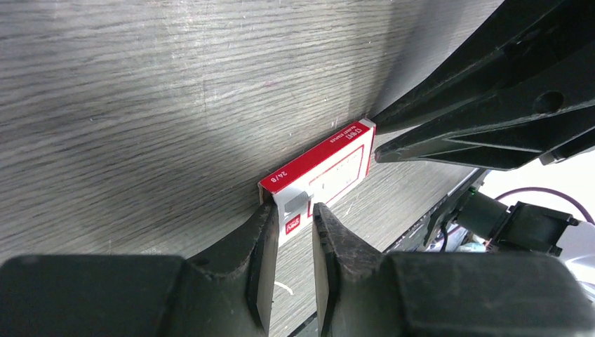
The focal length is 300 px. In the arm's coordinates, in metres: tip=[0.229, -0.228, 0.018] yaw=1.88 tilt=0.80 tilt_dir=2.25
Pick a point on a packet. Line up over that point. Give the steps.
Packet: pixel (330, 166)
Where the gripper would land: (292, 206)
Error right in the picture ~ 0.022 m
Error up in the picture ~ 0.016 m
Picture right, in the arm's axes = (cos(yaw), sin(yaw)) = (cos(1.88), sin(1.88)) = (-0.304, 0.953)
Picture up, in the arm's axes = (-sin(yaw), cos(yaw)) = (-0.953, -0.304)
Move = error right * picture right + error up * picture up = 0.022 * (-0.304, 0.953) + 0.016 * (-0.953, -0.304) = (-0.022, 0.016) m
New position = tip + move = (0.229, -0.228) + (-0.022, 0.016) = (0.207, -0.212) m
Length of the move = sqrt((-0.022)**2 + 0.016**2) = 0.027 m
Already lined up (within 0.02 m)? 0.027 >= 0.02, so no
